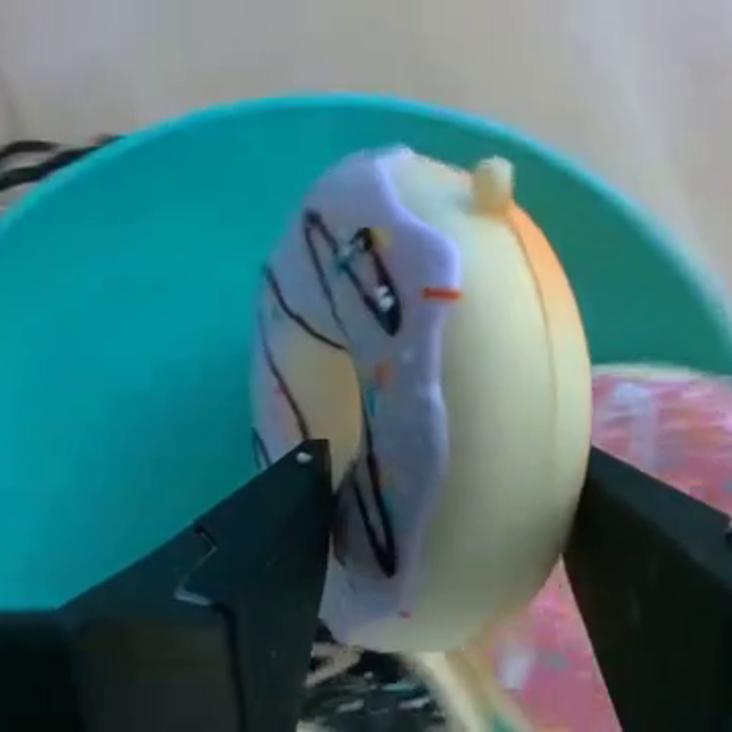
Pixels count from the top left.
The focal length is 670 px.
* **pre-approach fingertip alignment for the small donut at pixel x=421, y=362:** Left 0.01 meters and up 0.03 meters.
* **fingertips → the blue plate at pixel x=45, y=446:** 0.10 meters.
